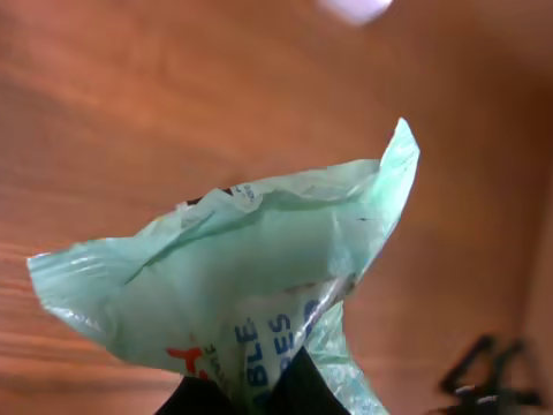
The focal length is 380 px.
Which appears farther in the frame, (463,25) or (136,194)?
(463,25)

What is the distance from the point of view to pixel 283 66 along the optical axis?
47.6 cm

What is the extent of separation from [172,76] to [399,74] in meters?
0.380

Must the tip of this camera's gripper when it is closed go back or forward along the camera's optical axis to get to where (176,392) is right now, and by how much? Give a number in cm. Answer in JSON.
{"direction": "back", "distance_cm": 3.6}

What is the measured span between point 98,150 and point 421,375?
2.153 feet

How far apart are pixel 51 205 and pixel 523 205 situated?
0.951m

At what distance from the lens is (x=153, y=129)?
385 millimetres

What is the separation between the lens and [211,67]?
41.9cm

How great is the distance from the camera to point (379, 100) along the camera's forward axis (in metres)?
0.583

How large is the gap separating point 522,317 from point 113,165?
96.8 centimetres

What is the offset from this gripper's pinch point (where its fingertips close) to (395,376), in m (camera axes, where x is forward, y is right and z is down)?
(0.551, 0.209, 0.254)

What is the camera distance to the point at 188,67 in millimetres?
404

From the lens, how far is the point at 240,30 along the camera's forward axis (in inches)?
17.22

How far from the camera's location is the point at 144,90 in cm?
37.8

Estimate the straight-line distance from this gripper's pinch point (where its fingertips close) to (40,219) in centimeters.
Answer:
31.4

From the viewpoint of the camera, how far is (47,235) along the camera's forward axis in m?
0.332

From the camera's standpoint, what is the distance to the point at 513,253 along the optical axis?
87.0 cm

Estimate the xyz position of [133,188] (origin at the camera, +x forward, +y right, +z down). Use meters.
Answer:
(0.375, -0.147, -0.019)

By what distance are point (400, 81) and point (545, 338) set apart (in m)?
0.685

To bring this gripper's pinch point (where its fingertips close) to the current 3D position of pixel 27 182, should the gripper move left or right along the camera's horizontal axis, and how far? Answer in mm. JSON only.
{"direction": "left", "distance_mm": 217}

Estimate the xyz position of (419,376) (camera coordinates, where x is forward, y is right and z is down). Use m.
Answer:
(0.687, 0.258, 0.305)

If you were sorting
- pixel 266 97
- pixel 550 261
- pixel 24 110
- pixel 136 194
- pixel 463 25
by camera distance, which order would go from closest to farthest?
pixel 24 110 → pixel 136 194 → pixel 266 97 → pixel 463 25 → pixel 550 261

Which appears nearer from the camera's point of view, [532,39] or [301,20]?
[301,20]

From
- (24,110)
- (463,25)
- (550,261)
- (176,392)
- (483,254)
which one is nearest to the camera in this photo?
(176,392)

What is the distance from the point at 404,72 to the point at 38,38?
20.38 inches

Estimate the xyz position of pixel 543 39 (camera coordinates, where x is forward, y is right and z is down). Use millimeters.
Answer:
(721, 495, -312)
